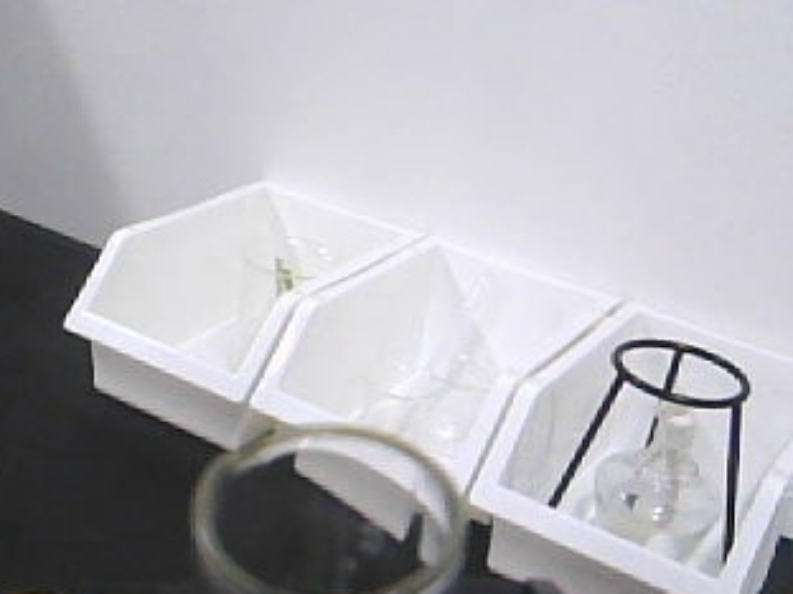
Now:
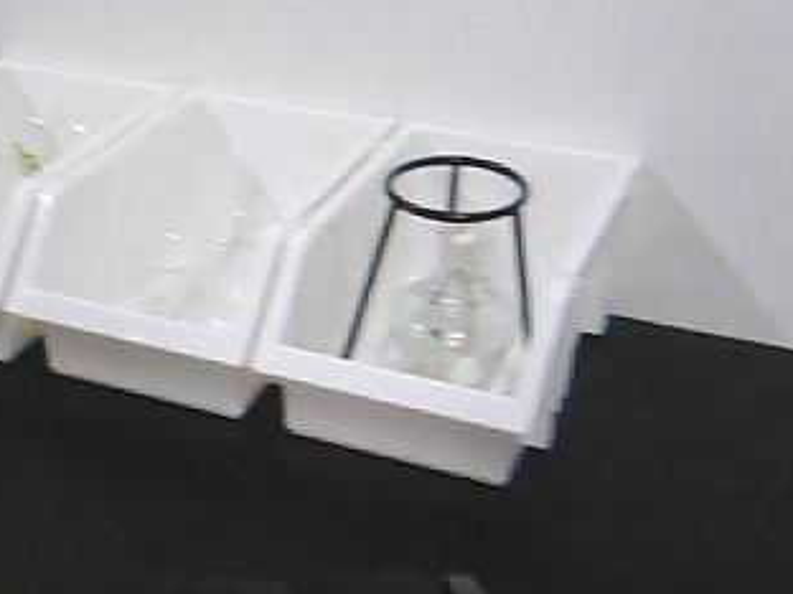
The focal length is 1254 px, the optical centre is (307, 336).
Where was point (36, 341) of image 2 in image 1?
[264, 437]
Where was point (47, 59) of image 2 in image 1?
[310, 189]
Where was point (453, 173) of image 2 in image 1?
[677, 359]
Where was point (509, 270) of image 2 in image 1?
[720, 459]
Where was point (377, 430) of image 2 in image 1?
[573, 583]
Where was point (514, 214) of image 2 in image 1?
[733, 408]
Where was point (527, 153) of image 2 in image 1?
[747, 354]
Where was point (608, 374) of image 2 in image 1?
out of view
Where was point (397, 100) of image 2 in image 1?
[631, 282]
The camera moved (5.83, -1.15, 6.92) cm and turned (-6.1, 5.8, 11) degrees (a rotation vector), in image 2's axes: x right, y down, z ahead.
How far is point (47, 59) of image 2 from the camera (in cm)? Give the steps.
Same point in image 1: (310, 189)
Lens distortion: small
Without the rotation = (310, 189) rotated by (6.1, -5.8, -11) degrees = (140, 65)
Shift in x = 140 - 47 = 93 px
Pixels from centre = 140 - 307 = -167 px
Depth = (focal length * move right - pixels from centre * move ahead) / shift = (1254 * 5.83 - (-167) * 6.92) / 93 = (7310.82 - (-1155.64)) / 93 = 8466.46 / 93 = 91.0 cm
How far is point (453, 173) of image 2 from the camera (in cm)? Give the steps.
Same point in image 1: (677, 359)
Lens distortion: small
Without the rotation = (677, 359) rotated by (6.1, -5.8, -11) degrees = (530, 169)
Shift in x = 530 - 453 = 77 px
Pixels from centre = 530 - 307 = 223 px
Depth = (focal length * move right - pixels from centre * move ahead) / shift = (1254 * 5.83 - 223 * 6.92) / 77 = (7310.82 - 1543.16) / 77 = 5767.66 / 77 = 74.9 cm
